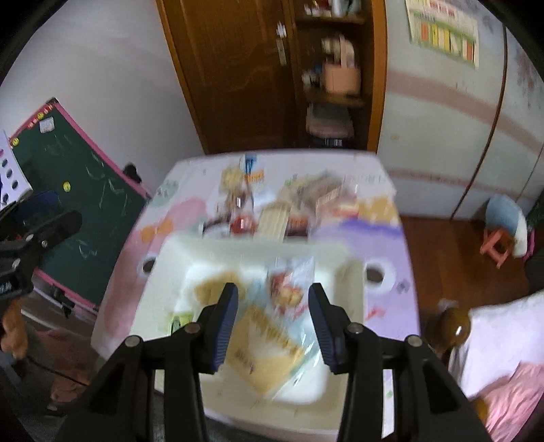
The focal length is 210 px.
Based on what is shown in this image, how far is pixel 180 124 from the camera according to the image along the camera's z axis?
4.326 ft

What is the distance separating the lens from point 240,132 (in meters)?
1.55

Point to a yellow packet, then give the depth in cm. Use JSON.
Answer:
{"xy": [269, 347], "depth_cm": 24.9}

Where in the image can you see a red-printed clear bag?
(289, 286)

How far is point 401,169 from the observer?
36.21 inches

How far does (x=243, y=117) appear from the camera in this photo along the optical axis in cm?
143.4

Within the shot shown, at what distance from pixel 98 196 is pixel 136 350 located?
2.536 feet

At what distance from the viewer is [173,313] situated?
32.6 cm

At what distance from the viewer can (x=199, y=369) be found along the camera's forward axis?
63 mm

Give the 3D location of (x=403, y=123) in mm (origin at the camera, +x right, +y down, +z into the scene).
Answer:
(602, -507, 713)

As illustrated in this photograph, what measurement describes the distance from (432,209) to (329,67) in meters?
1.07

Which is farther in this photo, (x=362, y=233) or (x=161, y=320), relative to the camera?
(x=362, y=233)

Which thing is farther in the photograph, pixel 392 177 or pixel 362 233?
pixel 392 177

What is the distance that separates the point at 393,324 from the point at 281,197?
350 mm

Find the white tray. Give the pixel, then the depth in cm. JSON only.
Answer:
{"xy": [170, 251], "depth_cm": 32.9}

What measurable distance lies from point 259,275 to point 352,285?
0.513 ft

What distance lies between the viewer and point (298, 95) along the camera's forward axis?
1.22 meters

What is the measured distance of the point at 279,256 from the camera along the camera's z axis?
32.2 cm

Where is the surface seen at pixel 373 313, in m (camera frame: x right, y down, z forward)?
(0.160, 0.125, 0.284)
